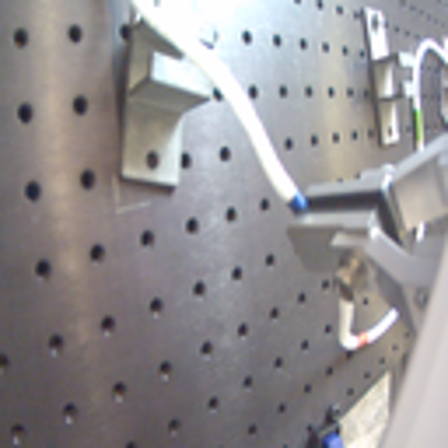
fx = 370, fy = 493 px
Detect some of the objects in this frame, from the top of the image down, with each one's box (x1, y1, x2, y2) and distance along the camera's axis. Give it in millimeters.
- gray metal bracket: [364, 7, 413, 147]; 280 mm
- gray metal bracket: [122, 21, 214, 186]; 140 mm

